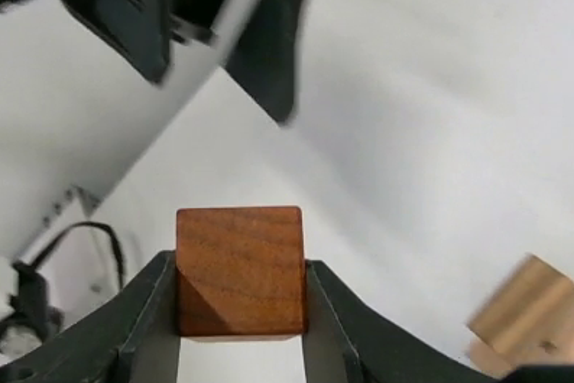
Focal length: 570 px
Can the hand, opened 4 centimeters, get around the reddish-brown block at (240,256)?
Yes.
